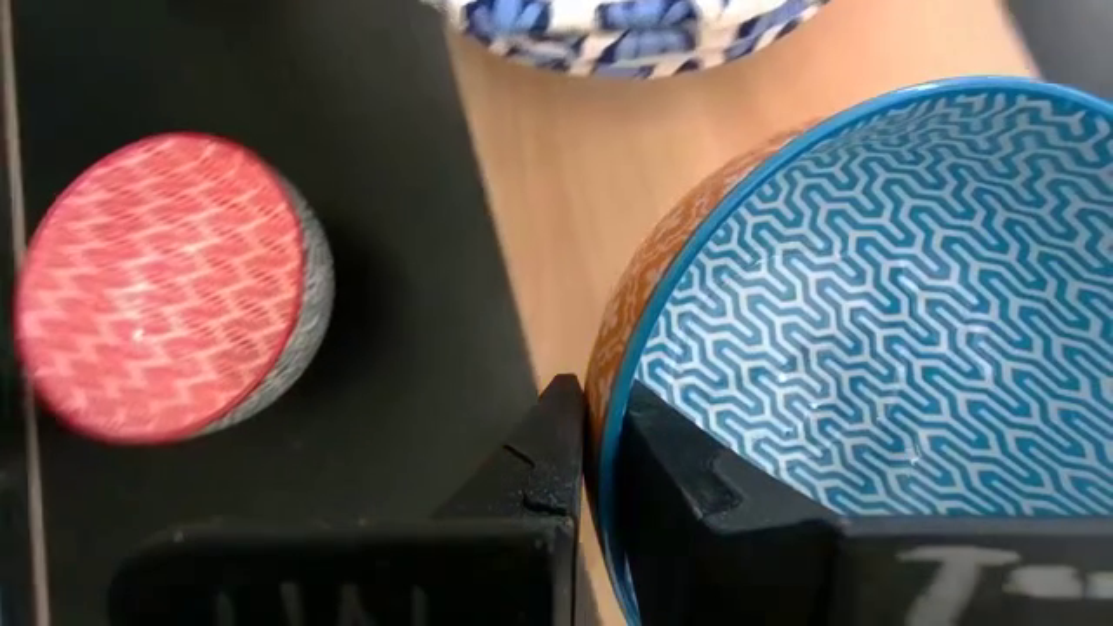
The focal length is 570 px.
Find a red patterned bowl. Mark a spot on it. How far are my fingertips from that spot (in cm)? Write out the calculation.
Where the fingertips would meet: at (609, 409), depth ≈ 10.9 cm
Red patterned bowl: at (176, 287), depth ≈ 26.1 cm
Forward = object depth - fingertip depth = 26.1 - 10.9 = 15.2 cm
Right of the fingertips ≈ -18.6 cm
Down from the fingertips ≈ -3.0 cm
Distance = sqrt(forward^2 + right^2 + down^2) = sqrt(15.2^2 + (-18.6)^2 + (-3.0)^2) = 24.2 cm
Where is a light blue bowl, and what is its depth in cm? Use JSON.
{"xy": [875, 329], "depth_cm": 13.3}
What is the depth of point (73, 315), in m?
0.231
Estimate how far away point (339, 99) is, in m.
0.281
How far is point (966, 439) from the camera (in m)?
0.132
